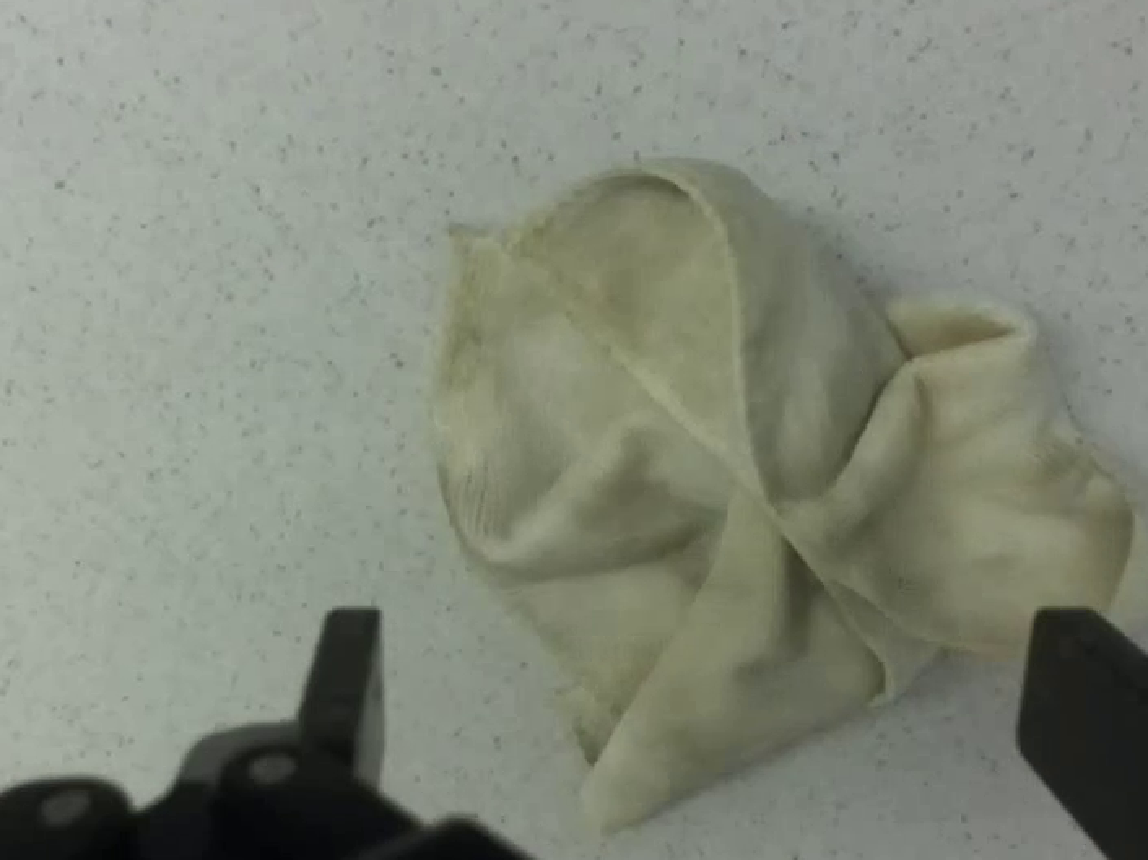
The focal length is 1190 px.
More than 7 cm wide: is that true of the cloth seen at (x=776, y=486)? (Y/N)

Y

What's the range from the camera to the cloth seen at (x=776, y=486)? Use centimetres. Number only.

27.4

